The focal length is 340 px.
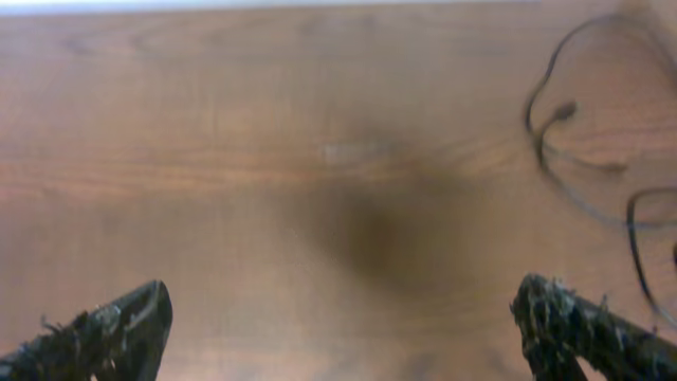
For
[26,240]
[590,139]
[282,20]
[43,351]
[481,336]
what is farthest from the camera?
[282,20]

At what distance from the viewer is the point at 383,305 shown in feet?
1.078

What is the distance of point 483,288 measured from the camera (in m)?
0.337

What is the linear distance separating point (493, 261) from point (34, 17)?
70.8 centimetres

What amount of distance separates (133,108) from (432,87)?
387 millimetres

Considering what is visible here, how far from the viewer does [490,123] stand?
0.433 metres

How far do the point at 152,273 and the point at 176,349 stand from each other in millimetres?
78

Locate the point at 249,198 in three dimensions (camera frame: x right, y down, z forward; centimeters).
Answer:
(-9.4, 1.1, 37.7)

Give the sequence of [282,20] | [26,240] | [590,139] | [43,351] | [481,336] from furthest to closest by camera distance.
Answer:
1. [282,20]
2. [590,139]
3. [26,240]
4. [481,336]
5. [43,351]

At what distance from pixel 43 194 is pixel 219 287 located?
23.0cm

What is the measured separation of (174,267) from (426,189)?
0.914 feet

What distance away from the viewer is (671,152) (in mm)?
418

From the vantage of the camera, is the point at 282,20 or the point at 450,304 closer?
the point at 450,304

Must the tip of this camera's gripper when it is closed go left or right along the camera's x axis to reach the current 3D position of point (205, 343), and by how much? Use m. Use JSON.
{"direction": "left", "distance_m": 0.117}

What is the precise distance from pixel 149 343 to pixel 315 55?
45.6 cm

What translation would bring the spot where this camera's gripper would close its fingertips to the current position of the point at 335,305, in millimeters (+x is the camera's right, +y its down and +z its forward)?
(1, 76, 233)

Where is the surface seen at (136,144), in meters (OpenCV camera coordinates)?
(-0.236, -0.053, 0.407)

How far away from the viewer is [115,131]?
16.30 inches

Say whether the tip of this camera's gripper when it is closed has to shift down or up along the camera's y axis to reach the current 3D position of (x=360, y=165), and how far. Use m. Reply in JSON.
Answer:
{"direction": "up", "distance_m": 0.062}

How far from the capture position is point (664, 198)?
389mm

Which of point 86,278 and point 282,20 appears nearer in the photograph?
point 86,278

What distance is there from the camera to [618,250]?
358 mm

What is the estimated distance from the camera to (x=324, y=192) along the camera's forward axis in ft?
1.256

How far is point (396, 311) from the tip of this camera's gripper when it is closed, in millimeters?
252

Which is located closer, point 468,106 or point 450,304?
point 450,304

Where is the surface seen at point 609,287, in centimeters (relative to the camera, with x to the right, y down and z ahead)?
(27.5, 9.9, 34.0)

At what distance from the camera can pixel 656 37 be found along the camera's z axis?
1.694 ft
